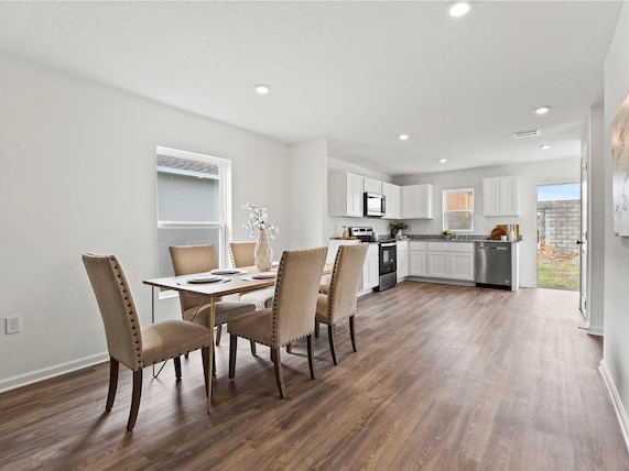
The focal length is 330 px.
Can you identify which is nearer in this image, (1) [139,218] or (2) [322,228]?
(1) [139,218]

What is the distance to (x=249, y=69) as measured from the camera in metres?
2.65

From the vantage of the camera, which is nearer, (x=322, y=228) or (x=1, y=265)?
(x=1, y=265)

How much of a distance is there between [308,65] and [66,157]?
2.11 m

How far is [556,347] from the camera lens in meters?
3.13

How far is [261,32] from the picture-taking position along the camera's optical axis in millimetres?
2152

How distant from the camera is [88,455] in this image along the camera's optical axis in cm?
169

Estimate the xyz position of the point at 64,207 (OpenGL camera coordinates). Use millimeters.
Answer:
(-2039, 230, -2706)

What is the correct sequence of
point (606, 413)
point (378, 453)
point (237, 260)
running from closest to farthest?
point (378, 453) < point (606, 413) < point (237, 260)

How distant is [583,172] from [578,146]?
115cm

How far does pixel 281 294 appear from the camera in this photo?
86.6 inches

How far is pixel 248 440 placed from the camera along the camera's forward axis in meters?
1.79

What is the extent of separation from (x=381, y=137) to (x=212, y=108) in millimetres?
2251

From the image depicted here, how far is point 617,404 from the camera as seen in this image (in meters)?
2.02

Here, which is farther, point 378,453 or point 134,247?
point 134,247

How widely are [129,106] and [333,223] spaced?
3.62 meters

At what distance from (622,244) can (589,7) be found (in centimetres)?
139

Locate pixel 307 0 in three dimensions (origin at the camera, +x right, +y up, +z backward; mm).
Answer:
(-36, 1322, -1856)

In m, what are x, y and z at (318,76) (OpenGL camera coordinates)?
(0.04, 1.33, -2.76)

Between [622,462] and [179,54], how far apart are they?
11.7 feet

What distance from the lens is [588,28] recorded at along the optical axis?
210 centimetres

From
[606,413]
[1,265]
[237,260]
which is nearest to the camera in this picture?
[606,413]

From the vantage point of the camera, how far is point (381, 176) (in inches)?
294
